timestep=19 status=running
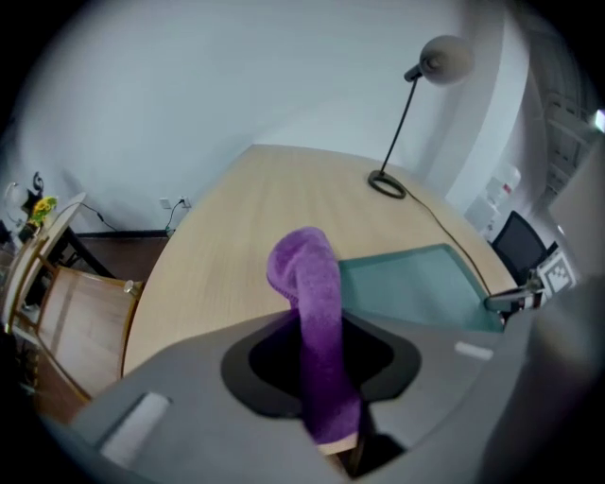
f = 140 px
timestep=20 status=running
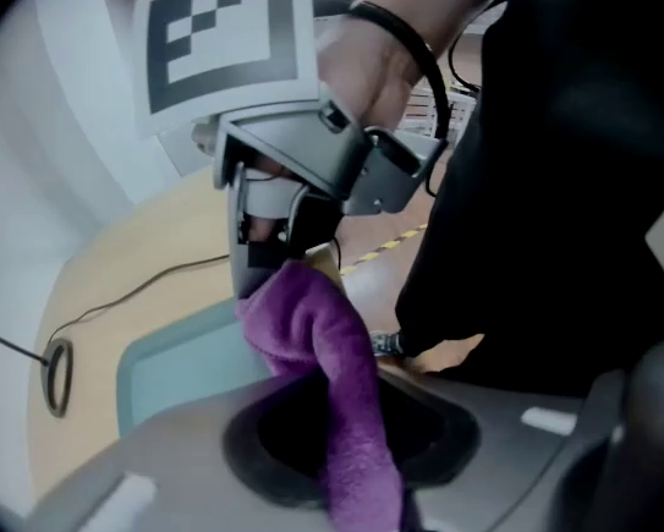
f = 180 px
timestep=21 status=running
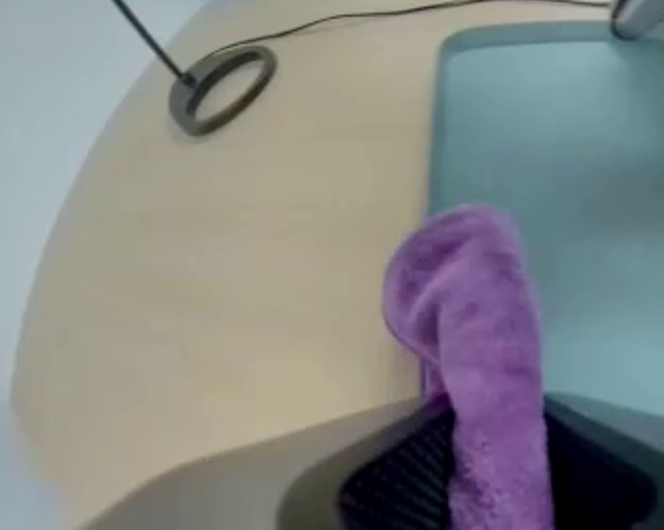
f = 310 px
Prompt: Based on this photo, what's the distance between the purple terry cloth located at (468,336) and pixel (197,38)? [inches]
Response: 28.7

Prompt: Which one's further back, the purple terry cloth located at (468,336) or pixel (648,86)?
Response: pixel (648,86)

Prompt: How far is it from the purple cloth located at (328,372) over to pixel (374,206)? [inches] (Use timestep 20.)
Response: 3.9

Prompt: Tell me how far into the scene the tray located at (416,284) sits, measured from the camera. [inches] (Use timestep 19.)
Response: 7.2

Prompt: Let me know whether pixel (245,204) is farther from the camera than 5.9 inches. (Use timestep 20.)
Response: No

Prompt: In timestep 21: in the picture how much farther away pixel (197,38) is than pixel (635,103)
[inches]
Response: 17.0

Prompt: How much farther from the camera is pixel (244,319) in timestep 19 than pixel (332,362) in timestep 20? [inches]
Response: 1.4

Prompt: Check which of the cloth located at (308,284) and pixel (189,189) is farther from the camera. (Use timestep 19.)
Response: pixel (189,189)

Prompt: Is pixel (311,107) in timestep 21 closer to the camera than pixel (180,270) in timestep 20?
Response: No

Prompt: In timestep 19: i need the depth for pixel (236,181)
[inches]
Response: 12.6

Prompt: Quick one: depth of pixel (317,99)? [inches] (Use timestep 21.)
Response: 11.2

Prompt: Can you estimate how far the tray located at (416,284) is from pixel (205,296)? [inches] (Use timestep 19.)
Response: 11.3

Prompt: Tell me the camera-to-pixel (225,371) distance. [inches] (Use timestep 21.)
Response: 8.7

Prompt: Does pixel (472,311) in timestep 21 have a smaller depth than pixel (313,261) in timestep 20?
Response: Yes

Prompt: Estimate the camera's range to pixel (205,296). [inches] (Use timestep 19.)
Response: 5.3

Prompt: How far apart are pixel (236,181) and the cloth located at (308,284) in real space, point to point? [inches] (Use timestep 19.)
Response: 13.1

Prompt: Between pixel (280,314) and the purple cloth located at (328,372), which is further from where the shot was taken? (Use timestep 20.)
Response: pixel (280,314)

